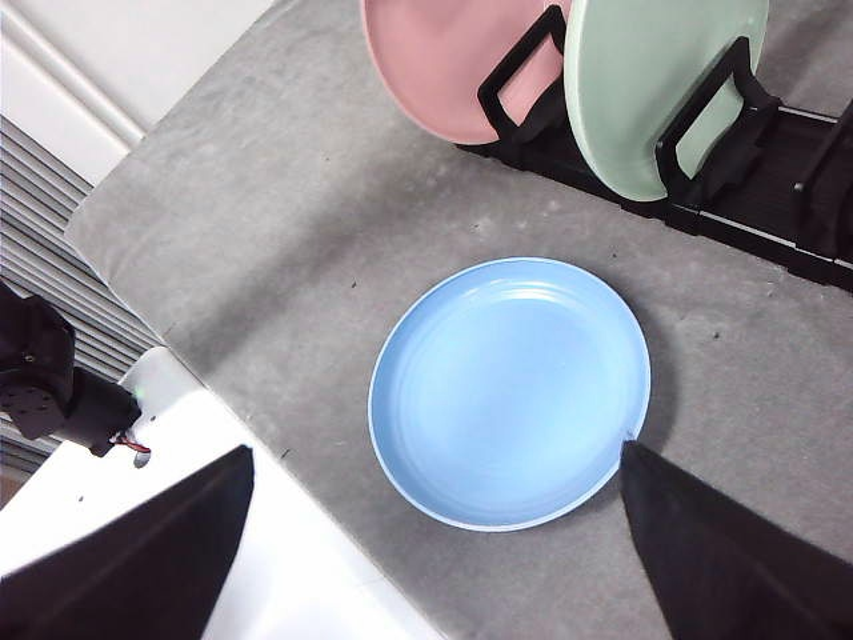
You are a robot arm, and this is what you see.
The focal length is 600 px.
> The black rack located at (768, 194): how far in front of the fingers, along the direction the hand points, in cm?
31.8cm
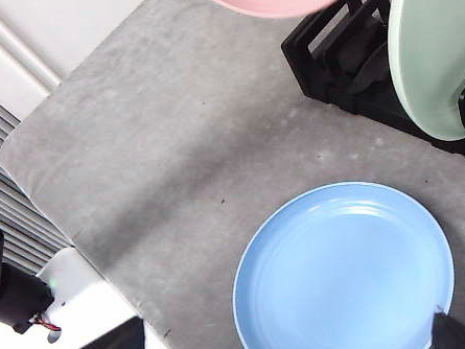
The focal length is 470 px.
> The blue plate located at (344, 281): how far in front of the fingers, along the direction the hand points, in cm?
27.4cm
